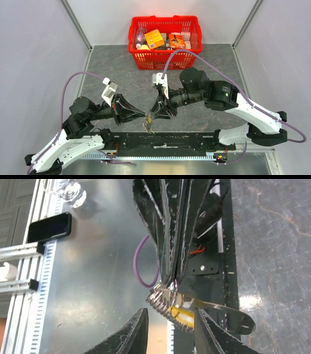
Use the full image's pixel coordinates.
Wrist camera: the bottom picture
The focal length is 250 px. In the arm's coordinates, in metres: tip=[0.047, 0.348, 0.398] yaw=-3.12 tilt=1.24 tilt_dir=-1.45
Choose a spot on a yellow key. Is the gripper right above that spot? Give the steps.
Yellow key: at (182, 315)
Where the gripper would land: (182, 323)
Gap right in the picture ≈ 0.001 m
Gap up in the picture ≈ 0.005 m
Picture right, in the arm's axes = (cos(yaw), sin(yaw)) = (cos(-3.12), sin(-3.12)) = (-1.000, -0.022)
Picture up, in the arm's axes = (-sin(yaw), cos(yaw)) = (0.022, -1.000)
Move = gap right × picture right + gap up × picture up = 0.001 × (-1.000, -0.022) + 0.005 × (0.022, -1.000) = (-0.001, -0.005) m
New position = tip + move = (0.047, 0.348) + (-0.001, -0.005) = (0.046, 0.343) m
Length of the move = √((-0.001)² + (-0.005)²) = 0.005 m
Lined up (within 0.02 m)? 0.005 < 0.02, so yes
